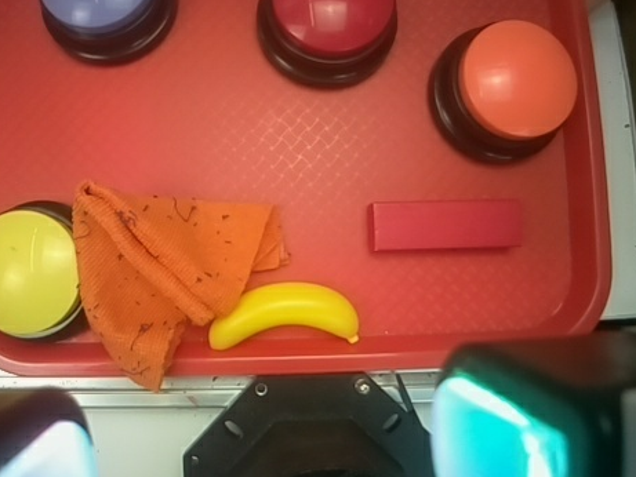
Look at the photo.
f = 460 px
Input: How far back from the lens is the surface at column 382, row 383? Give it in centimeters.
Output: Roughly 27.8 centimeters
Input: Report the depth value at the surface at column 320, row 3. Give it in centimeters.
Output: Roughly 26.4 centimeters
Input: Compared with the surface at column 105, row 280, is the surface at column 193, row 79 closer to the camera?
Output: No
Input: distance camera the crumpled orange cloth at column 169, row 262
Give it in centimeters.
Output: Roughly 23.4 centimeters
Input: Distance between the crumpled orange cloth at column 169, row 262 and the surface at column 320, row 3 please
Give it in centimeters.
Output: Roughly 17.2 centimeters
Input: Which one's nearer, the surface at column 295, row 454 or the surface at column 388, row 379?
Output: The surface at column 295, row 454
